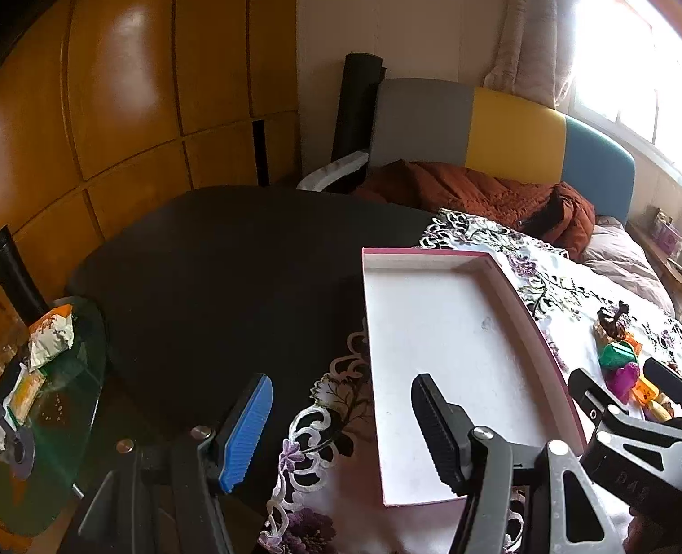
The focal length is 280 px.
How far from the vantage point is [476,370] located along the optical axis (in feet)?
0.771

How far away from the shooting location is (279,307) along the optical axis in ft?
1.032

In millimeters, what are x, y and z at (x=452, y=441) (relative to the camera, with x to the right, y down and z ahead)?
(33, 48, 66)

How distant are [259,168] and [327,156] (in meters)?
0.408

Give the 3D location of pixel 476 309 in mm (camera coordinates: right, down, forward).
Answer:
(163, 37, 303)

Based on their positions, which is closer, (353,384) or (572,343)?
(353,384)

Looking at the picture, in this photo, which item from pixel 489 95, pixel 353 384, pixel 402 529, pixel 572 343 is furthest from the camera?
pixel 489 95

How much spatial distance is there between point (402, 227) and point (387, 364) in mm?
288

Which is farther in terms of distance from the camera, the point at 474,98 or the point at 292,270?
the point at 474,98

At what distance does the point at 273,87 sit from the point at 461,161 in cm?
89.7

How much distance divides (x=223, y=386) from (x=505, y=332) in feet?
1.000

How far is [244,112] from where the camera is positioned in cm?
95.7

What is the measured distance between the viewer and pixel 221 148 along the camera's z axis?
918 millimetres

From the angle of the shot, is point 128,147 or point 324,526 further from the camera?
point 128,147

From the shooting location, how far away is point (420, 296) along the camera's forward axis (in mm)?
323

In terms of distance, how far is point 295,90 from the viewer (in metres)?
1.202

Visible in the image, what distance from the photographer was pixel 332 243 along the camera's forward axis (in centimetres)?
42.9

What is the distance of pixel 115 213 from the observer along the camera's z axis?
0.592 m

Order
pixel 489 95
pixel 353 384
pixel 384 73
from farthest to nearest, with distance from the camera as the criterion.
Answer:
pixel 384 73, pixel 489 95, pixel 353 384

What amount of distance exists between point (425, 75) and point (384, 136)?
0.418 m

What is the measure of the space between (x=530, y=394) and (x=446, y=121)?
3.156 feet

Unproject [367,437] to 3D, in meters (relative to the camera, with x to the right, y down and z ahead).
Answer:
(0.021, 0.127, 0.192)

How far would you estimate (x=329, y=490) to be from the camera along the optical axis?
15.8 cm
